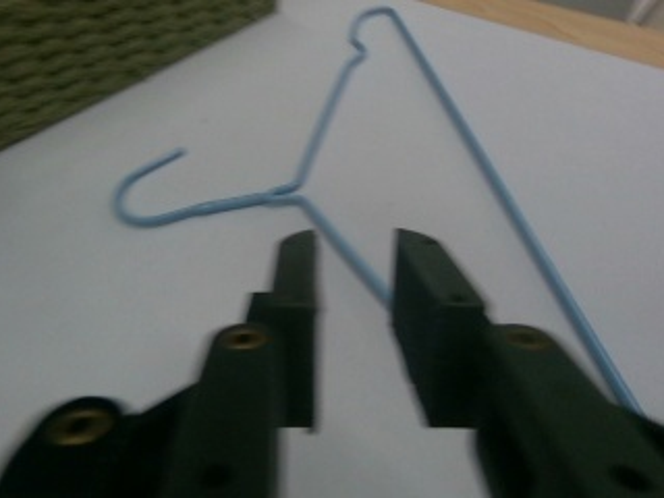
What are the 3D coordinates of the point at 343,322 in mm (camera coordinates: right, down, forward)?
(5, 31, 188)

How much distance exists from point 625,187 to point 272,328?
0.223m

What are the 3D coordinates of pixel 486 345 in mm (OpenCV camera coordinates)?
(24, 15, 70)

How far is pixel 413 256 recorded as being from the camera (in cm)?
8.6

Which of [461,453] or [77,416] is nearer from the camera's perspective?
[77,416]

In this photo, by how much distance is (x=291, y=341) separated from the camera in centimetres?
7.6

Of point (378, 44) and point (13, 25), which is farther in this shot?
point (378, 44)

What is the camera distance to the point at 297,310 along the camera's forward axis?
7.6 cm

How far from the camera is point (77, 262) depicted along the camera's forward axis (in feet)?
0.701

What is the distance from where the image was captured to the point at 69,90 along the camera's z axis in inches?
11.13

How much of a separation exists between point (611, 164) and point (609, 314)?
0.096 m

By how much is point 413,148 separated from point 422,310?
7.59 inches

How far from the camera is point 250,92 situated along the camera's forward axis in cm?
30.0

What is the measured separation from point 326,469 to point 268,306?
0.327 ft

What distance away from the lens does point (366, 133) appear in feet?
0.872

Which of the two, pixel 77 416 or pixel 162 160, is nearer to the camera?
pixel 77 416

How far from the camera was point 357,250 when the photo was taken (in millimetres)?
211
